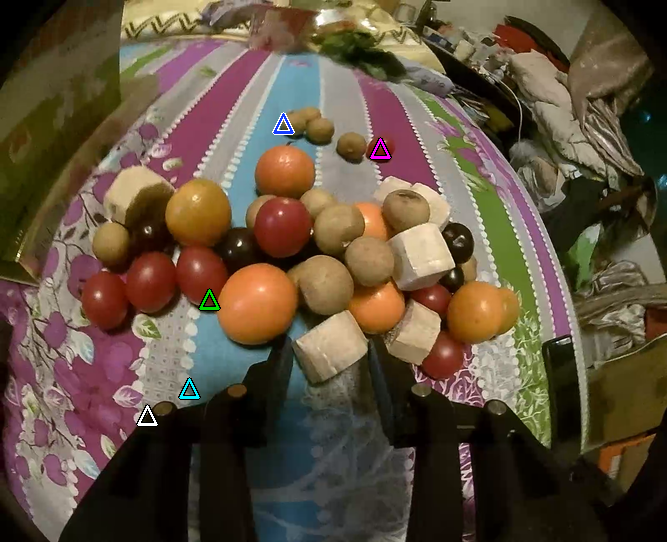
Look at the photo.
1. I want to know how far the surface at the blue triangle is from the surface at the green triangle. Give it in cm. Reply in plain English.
The distance of the surface at the blue triangle from the surface at the green triangle is about 17.4 centimetres.
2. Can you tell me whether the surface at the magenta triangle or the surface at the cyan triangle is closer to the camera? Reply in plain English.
Of the two, the surface at the magenta triangle and the surface at the cyan triangle, the one nearest the camera is the surface at the cyan triangle.
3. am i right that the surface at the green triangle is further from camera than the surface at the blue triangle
no
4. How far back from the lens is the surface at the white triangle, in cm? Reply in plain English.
From the viewpoint of this photo, the surface at the white triangle is 5.7 centimetres away.
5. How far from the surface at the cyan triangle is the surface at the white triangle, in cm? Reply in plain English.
The distance separating the surface at the white triangle and the surface at the cyan triangle is roughly 4.4 centimetres.
